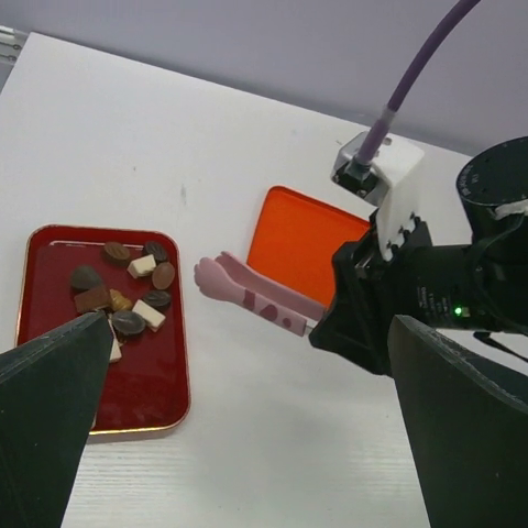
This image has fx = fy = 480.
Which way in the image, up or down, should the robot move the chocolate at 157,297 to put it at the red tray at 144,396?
down
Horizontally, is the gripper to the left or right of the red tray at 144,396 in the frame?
right
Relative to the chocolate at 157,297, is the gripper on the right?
yes
